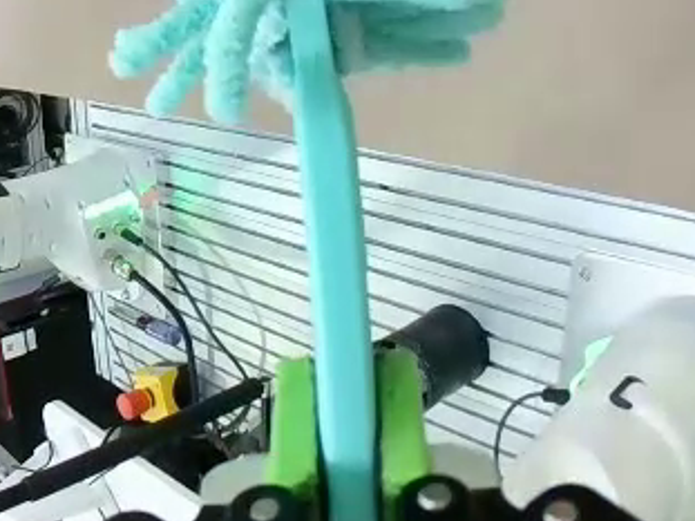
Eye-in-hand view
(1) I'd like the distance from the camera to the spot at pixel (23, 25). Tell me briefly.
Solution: Around 89.9 cm.
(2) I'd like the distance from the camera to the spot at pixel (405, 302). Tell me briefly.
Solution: Around 81.5 cm.
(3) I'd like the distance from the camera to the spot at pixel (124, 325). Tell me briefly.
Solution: Around 118.2 cm.
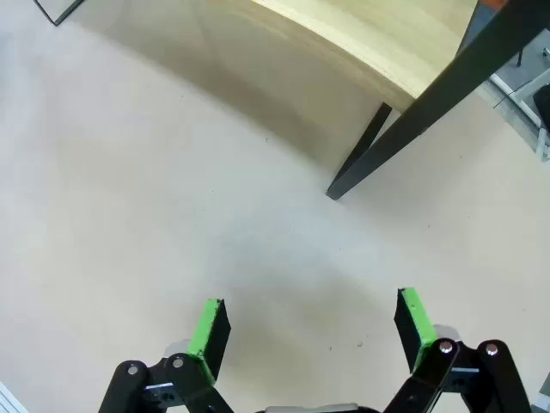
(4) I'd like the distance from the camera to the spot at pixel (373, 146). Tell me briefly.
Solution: Around 14.3 cm.
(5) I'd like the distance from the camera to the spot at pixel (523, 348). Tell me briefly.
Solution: Around 24.7 cm.
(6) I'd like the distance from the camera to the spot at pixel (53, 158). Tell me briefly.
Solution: Around 24.8 cm.
